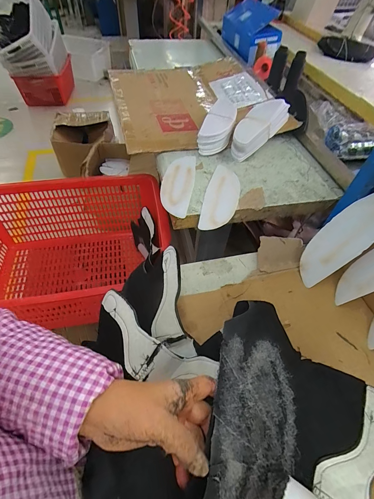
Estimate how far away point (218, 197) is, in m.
0.58
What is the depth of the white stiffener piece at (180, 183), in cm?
60.5
